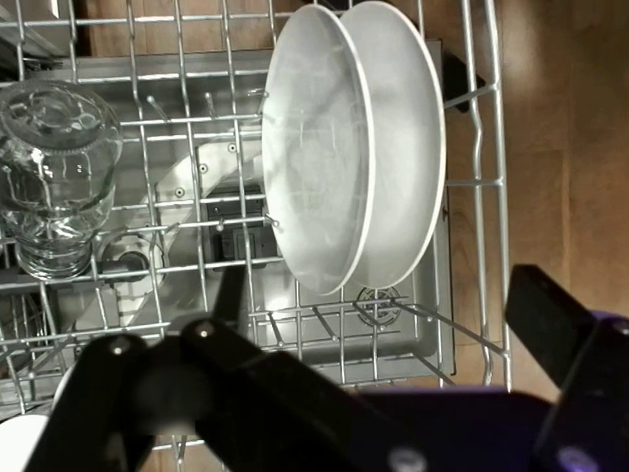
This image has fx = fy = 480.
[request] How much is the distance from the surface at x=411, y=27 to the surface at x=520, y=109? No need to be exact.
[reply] 90 cm.
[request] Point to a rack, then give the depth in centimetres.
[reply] x=502, y=181, 31 cm
